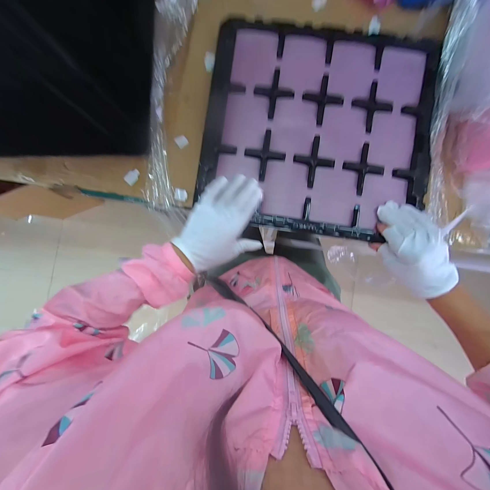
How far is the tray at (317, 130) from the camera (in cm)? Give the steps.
Endpoints: (205, 116), (430, 149)
True size ≈ 37.7 cm
Apparent size = √((430 - 205)² + (149 - 116)²) = 227 px
Focal length ≈ 210 px
Depth = focal length × true size / apparent size = 210 × 37.7 / 227 = 34.9 cm
